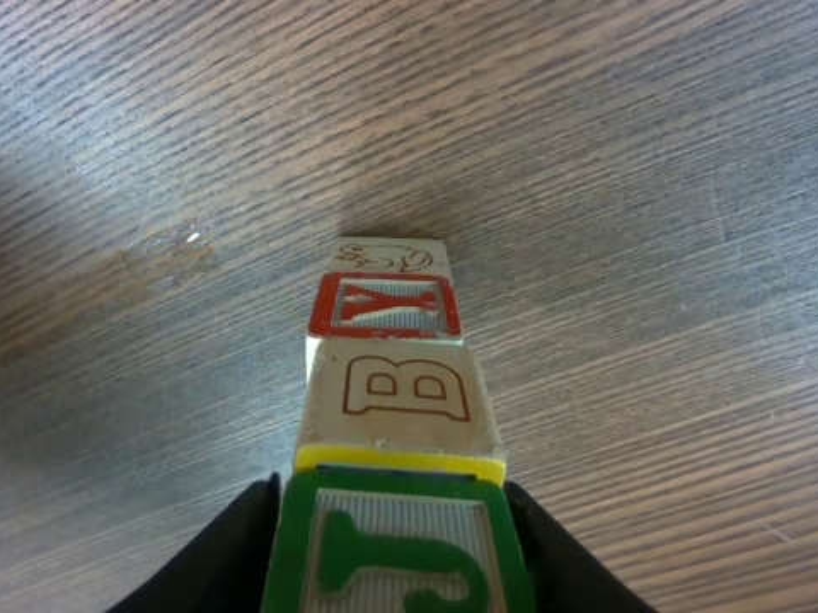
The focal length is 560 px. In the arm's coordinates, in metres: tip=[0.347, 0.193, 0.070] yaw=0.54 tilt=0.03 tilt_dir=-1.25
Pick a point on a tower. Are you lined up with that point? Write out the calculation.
Tower: at (384, 401)
Where the gripper would land: (389, 303)
Offset right in the image: about -0.001 m
Offset up in the image: about 0.022 m, after correcting for the viewing angle (in raw pixels, the point is below the landing spot)
Image right, in the arm's axes = (cos(yaw), sin(yaw)) = (cos(0.54), sin(0.54)) = (0.858, 0.514)
Image up, in the arm's axes = (-sin(yaw), cos(yaw)) = (-0.514, 0.858)
Move = offset right * image right + offset up * image up = -0.001 * (0.858, 0.514) + 0.022 * (-0.514, 0.858) = (-0.012, 0.018) m
Goal = tip + move = (0.347, 0.193) + (-0.012, 0.018) = (0.335, 0.211) m
Distance to move = sqrt((-0.012)^2 + 0.018^2) = 0.022 m
Lined up (within 0.02 m)? 0.022 >= 0.02, so no
